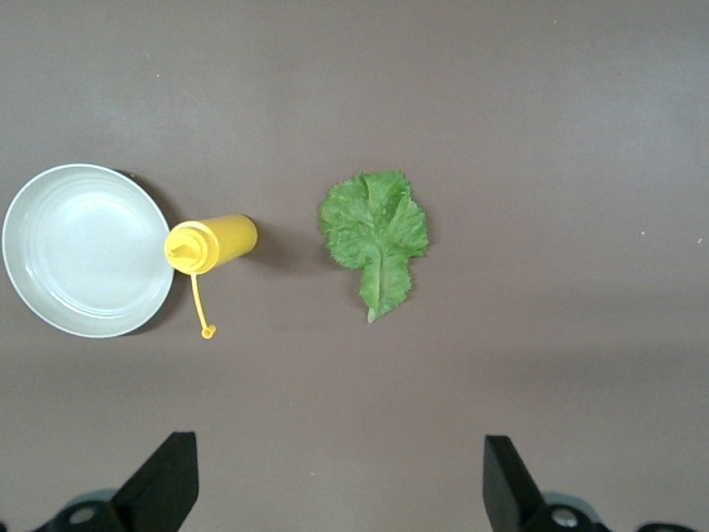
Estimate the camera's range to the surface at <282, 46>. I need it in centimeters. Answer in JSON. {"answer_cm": 53.3}
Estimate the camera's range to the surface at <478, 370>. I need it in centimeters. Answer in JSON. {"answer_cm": 57.4}
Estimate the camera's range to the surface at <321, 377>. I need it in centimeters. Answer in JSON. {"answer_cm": 59.2}
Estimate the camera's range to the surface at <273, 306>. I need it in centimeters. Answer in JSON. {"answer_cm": 58.3}
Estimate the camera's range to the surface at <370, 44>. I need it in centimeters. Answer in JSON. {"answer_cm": 52.5}
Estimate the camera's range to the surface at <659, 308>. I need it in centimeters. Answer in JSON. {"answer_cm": 54.5}
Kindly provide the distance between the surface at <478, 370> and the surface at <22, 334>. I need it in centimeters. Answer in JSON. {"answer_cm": 55.9}
